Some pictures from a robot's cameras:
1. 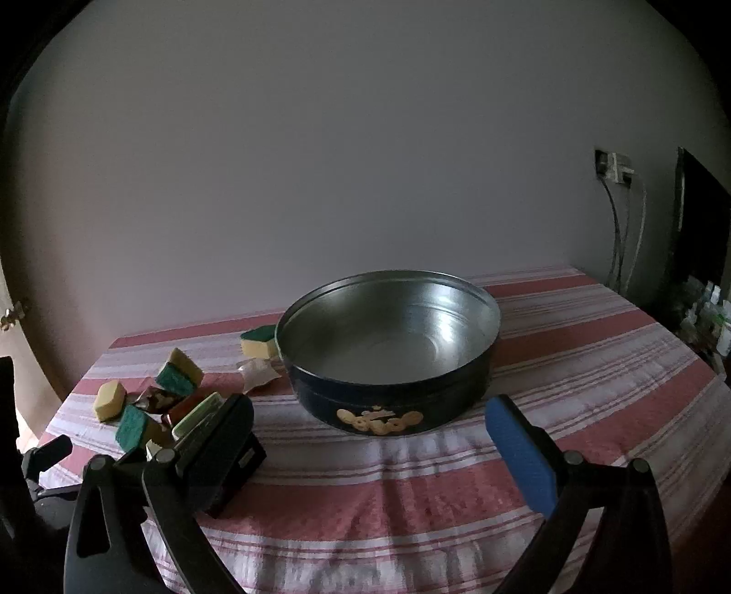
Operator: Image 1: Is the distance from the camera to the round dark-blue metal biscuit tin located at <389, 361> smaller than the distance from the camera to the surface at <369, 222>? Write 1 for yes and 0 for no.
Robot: 1
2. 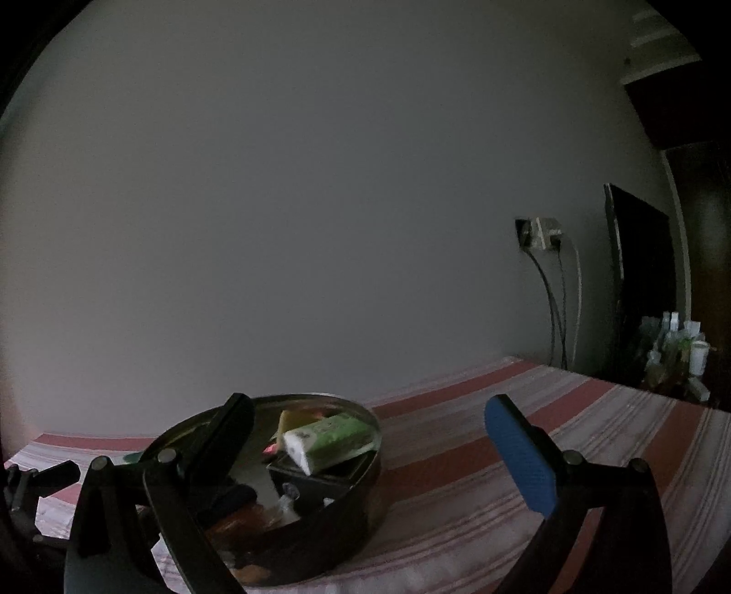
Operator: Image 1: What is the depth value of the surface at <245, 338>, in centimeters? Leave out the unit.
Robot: 38.5
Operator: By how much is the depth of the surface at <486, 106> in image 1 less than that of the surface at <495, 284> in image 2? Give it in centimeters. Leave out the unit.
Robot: 30.2
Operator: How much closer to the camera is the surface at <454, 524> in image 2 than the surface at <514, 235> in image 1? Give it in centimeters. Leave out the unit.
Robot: 27.9
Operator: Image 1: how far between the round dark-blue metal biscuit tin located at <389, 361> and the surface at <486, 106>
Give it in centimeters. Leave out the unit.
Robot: 46.7
